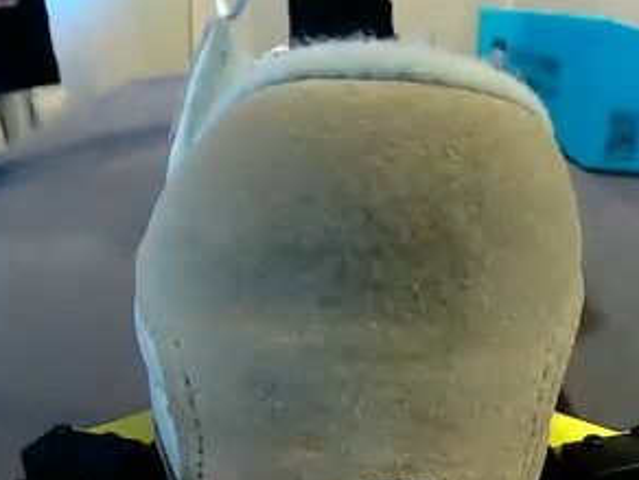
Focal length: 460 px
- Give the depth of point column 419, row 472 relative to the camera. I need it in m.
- Roughly 0.060 meters from the viewpoint.
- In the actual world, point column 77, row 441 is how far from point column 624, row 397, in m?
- About 0.182 meters, straight-line.
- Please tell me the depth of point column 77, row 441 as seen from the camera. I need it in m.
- Around 0.078 meters.
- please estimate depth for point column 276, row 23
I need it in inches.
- Point column 276, row 23 sits about 64.7 inches away.
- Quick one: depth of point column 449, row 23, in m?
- Depth: 1.580 meters.
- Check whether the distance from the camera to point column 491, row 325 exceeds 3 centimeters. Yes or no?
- Yes.
